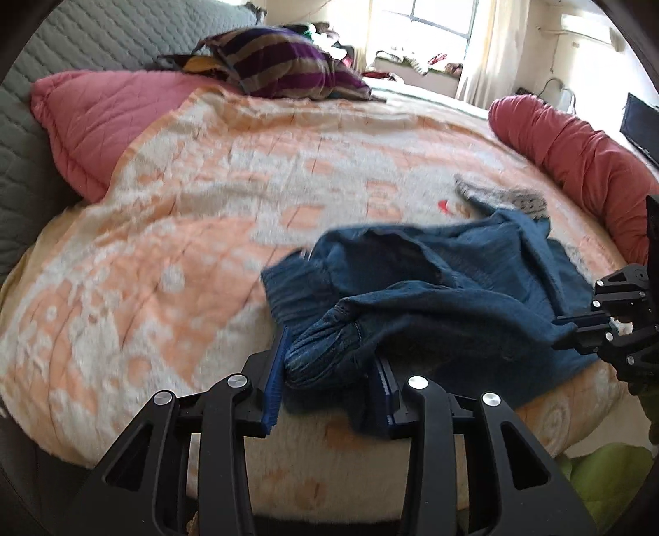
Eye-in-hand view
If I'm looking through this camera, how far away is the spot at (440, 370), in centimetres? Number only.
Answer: 12.1
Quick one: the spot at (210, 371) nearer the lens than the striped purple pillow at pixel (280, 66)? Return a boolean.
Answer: True
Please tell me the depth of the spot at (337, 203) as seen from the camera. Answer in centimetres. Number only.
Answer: 29.5
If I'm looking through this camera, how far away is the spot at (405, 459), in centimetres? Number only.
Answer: 11.9
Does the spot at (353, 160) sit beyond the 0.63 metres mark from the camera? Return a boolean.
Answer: False
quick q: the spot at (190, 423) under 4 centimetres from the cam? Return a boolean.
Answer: False
